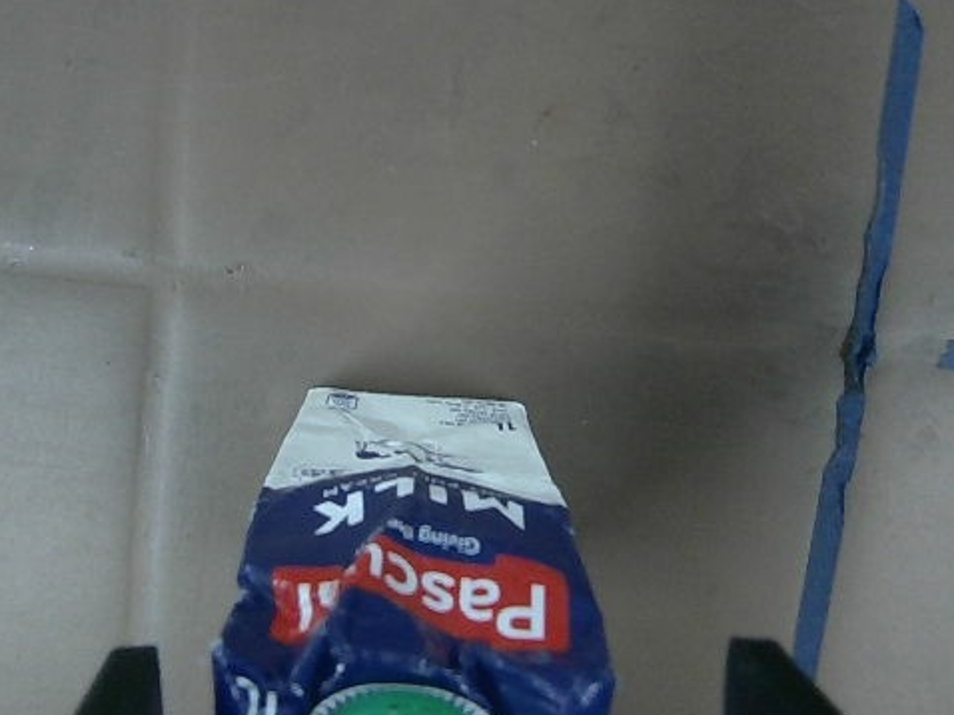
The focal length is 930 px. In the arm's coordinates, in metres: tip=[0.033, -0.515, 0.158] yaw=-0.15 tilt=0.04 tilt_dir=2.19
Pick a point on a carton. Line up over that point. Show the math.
Carton: pixel (416, 650)
Going straight down, the gripper lands at: (438, 666)
Gap right in the image ≈ -0.005 m
Gap up in the image ≈ 0.010 m
Image right, in the arm's axes = (cos(yaw), sin(yaw)) = (cos(-0.15), sin(-0.15)) = (0.989, -0.149)
Image up, in the arm's axes = (-sin(yaw), cos(yaw)) = (0.149, 0.989)
Move = gap right × image right + gap up × image up = -0.005 × (0.989, -0.149) + 0.010 × (0.149, 0.989) = (-0.003, 0.011) m
Goal = tip + move = (0.033, -0.515) + (-0.003, 0.011) = (0.030, -0.504) m
Length of the move = √((-0.003)² + 0.011²) = 0.011 m
Lined up before moving (within 0.02 m)? 0.011 < 0.02, so yes
